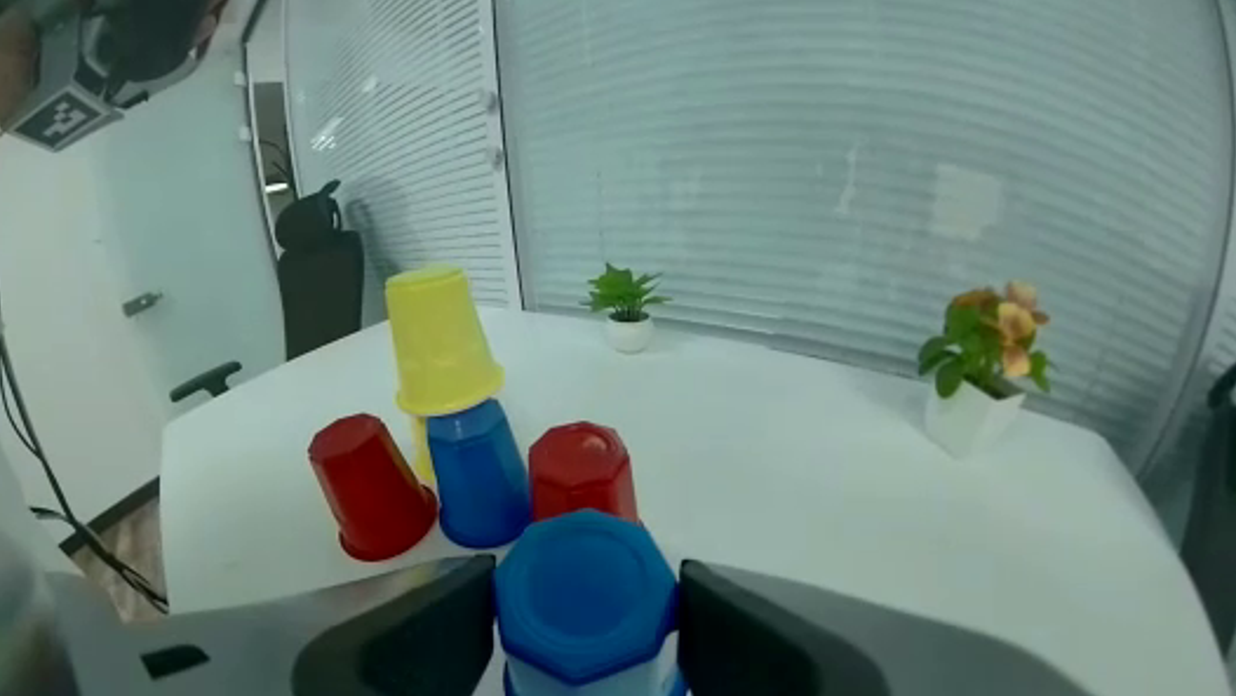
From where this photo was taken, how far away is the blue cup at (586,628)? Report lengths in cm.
About 7.5 centimeters.
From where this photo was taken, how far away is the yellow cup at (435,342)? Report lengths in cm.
About 18.5 centimeters.
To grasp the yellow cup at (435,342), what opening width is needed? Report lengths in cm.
Best guess: 4.9 centimeters.
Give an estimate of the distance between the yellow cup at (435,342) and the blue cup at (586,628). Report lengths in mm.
Looks like 161 millimeters.
